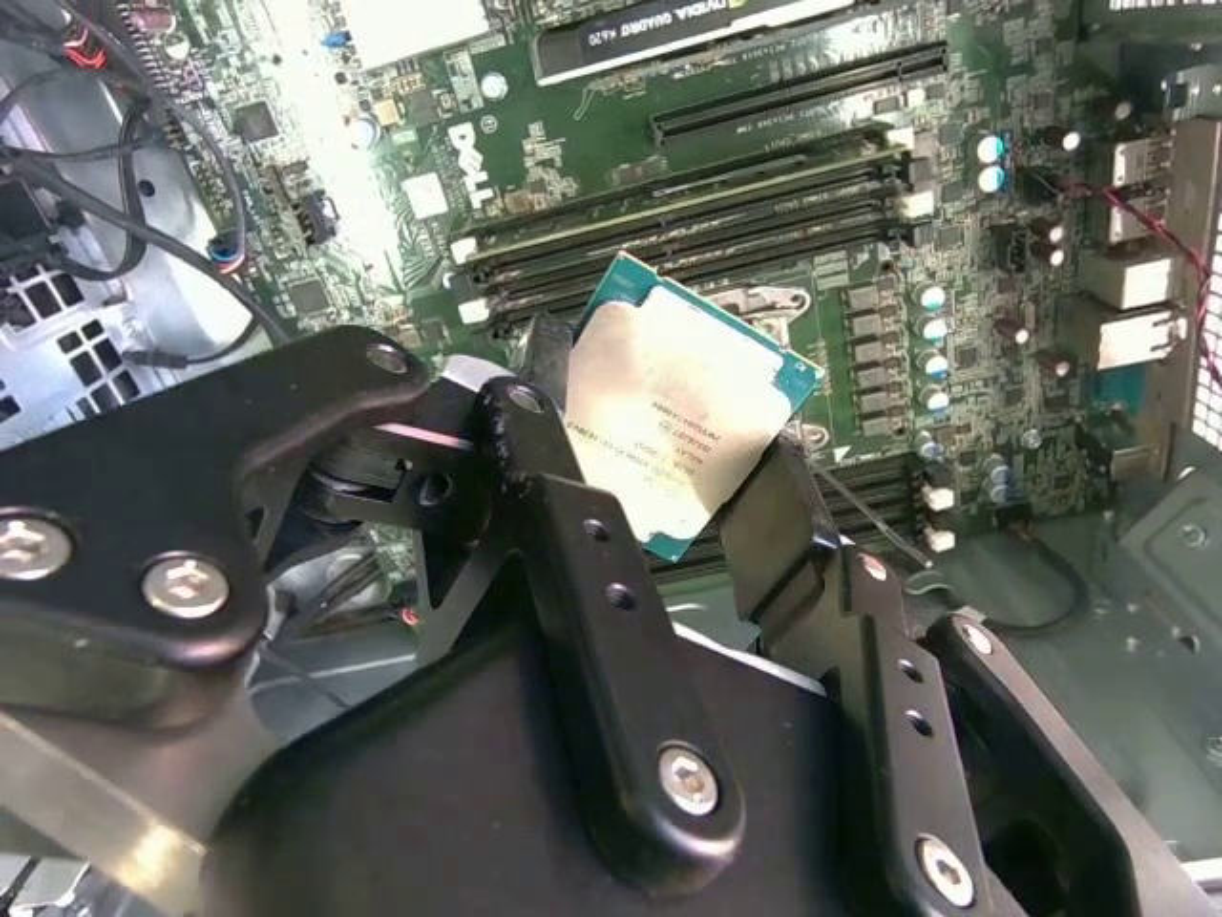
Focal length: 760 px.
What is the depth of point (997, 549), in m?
0.311
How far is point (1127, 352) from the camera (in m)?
0.248
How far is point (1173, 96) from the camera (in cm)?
21.6
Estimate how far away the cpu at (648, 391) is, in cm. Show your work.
Physical size ≈ 4.3 cm
Opposite edges: (575, 333), (748, 471)
Size in pixels = √((748 - 575)² + (471 - 333)²) = 221 px
Depth = focal length × physical size / size in pixels = 760 × 4.3 / 221 = 14.8 cm
